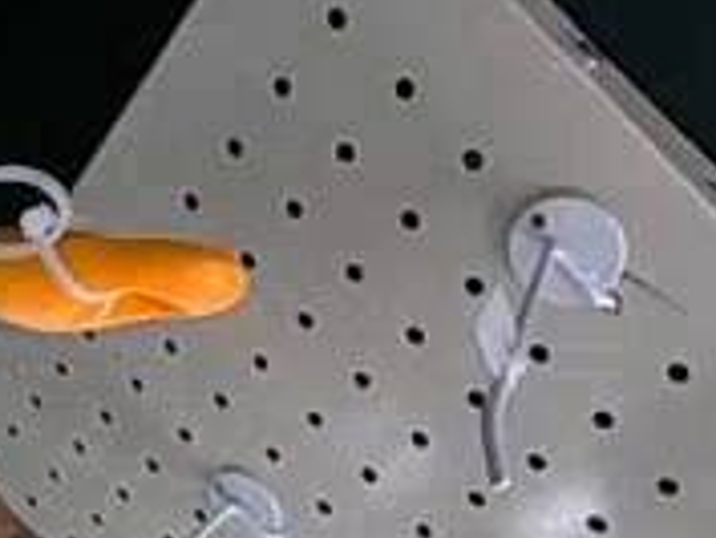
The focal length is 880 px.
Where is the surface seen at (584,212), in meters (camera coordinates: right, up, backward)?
(0.064, 0.016, -0.251)

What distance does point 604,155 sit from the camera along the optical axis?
246 millimetres

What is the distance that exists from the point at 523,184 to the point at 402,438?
10.7cm

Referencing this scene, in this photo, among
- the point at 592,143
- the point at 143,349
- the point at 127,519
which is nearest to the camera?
the point at 592,143

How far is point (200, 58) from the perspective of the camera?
0.286m

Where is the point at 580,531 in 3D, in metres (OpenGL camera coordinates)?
(0.075, -0.089, -0.298)

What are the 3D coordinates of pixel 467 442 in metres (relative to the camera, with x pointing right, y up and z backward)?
(0.037, -0.060, -0.303)

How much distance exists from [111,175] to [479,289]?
0.142 meters

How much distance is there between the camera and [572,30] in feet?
0.850

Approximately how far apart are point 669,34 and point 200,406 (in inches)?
8.55

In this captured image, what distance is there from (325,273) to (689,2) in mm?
138

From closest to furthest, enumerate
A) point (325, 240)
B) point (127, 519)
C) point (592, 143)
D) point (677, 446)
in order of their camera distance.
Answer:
point (592, 143)
point (677, 446)
point (325, 240)
point (127, 519)

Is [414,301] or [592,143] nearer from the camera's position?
[592,143]

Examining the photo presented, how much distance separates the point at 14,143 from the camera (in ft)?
1.235

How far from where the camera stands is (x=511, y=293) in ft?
0.898

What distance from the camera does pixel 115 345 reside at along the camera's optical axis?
0.356 metres

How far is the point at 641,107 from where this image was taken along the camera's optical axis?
254 millimetres

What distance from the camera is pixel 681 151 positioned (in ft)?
0.822

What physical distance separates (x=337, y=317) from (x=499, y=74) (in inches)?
4.02

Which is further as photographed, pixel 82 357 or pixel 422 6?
pixel 82 357

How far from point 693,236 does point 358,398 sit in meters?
0.128

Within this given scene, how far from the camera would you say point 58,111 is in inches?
14.17
